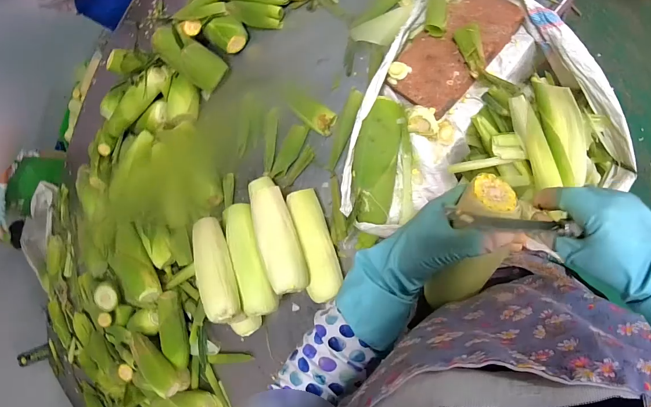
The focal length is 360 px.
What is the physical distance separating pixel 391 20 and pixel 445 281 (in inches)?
17.14

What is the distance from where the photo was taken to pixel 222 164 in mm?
744

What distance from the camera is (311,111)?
62.5 cm

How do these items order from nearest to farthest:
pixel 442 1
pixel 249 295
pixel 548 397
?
pixel 548 397
pixel 442 1
pixel 249 295

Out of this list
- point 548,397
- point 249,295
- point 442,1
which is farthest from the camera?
point 249,295

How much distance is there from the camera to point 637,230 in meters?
0.213

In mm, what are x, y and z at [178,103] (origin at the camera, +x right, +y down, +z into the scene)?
(-349, -231, 754)

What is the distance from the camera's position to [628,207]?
0.222 m

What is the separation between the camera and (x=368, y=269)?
1.180 feet

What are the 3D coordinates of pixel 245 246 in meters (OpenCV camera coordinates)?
(-0.134, 0.068, 0.581)

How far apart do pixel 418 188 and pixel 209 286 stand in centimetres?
36.8

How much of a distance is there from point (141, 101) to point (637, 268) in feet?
3.000

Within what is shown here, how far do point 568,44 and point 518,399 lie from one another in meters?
0.549

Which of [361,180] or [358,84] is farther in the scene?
[358,84]

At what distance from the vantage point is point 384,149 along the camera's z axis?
519 mm

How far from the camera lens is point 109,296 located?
803mm

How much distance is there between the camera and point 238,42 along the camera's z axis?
70.6cm

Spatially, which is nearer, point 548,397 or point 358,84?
point 548,397

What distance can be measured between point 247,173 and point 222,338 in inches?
14.44

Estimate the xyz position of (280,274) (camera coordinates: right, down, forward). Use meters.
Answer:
(-0.070, 0.104, 0.535)

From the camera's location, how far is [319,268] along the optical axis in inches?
22.50

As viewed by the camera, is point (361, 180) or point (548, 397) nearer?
point (548, 397)

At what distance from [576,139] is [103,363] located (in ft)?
4.876
